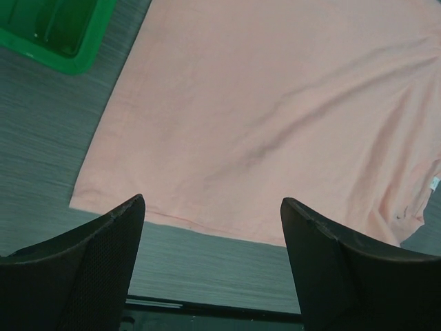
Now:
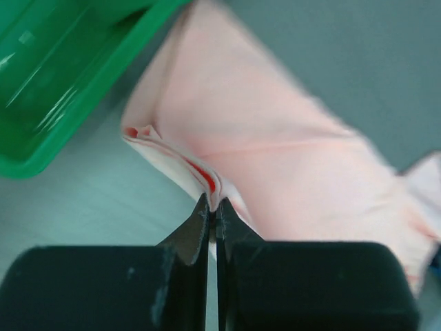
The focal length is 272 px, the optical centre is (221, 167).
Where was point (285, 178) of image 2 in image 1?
[297, 65]
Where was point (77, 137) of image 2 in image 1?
[105, 60]
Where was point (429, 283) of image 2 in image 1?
out of view
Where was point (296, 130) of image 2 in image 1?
[294, 15]
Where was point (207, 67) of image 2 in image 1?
out of view
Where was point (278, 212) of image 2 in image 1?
[299, 102]
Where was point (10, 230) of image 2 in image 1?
[75, 156]
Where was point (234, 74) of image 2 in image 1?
out of view
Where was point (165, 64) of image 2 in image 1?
out of view
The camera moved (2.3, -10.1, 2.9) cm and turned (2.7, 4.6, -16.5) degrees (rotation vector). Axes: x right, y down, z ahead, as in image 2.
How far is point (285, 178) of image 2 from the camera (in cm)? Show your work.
In image 1: (297, 65)
Lens distortion: small
With the camera's turn undone = (297, 65) rotated by (-2.7, -4.6, 16.5) degrees = (296, 103)
Shift in y = 103 - 178 = -75 px
Pixels from centre = 103 - 167 = -64 px
Depth = (focal length * move down - pixels from centre * move ahead) / shift = (272 * (-10.1) - (-64) * 2.9) / (-75) = (-2747.2 - (-185.6)) / (-75) = -2561.6 / (-75) = 34.2 cm
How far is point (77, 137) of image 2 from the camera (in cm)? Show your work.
In image 1: (105, 60)
Lens distortion: small
With the camera's turn undone = (105, 60) rotated by (-2.7, -4.6, 16.5) degrees = (116, 39)
Shift in y = 39 - 137 = -98 px
Pixels from centre = 39 - 167 = -128 px
Depth = (focal length * move down - pixels from centre * move ahead) / shift = (272 * (-10.1) - (-128) * 2.9) / (-98) = (-2747.2 - (-371.2)) / (-98) = -2376 / (-98) = 24.2 cm
